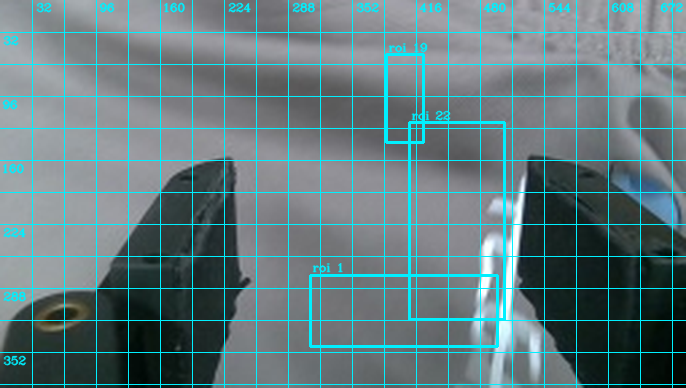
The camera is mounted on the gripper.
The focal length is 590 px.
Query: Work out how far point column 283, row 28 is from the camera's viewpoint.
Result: 15.6 cm
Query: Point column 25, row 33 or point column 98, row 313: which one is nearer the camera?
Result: Point column 98, row 313
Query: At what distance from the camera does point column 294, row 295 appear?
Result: 11.3 cm
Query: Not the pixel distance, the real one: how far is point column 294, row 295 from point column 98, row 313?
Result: 5.2 cm
